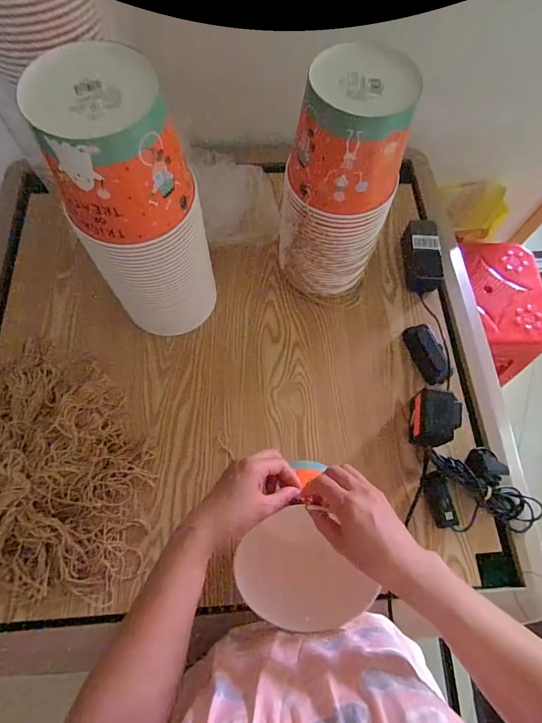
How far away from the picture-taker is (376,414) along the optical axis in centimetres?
65.1

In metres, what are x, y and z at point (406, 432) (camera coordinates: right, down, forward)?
(0.222, 0.115, 0.636)

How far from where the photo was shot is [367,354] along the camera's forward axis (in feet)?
2.270

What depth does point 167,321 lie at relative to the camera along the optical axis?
2.188ft

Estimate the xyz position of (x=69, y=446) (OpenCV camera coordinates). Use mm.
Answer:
(-293, 123, 565)

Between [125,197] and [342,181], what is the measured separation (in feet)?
0.865

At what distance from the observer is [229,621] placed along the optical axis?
0.438 meters

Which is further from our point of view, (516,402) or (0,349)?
(516,402)

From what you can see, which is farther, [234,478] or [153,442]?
[153,442]

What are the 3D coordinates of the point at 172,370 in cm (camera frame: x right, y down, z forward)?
(-16.9, 1.6, 66.8)

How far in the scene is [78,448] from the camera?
1.871 ft

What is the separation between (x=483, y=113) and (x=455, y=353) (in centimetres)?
107.3

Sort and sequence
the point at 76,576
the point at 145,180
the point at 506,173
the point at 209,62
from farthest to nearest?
the point at 506,173 > the point at 209,62 > the point at 76,576 > the point at 145,180

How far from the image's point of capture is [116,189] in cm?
39.4

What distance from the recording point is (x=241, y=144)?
72.8cm

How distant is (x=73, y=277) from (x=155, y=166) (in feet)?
1.359

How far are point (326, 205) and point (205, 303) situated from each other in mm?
265

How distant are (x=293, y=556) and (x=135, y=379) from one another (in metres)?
0.372

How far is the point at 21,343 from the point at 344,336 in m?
0.562

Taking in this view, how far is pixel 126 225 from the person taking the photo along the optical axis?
1.429ft

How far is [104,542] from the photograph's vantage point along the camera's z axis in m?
0.559

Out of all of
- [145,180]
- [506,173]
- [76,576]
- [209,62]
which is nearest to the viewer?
[145,180]

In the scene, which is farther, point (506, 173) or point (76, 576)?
point (506, 173)
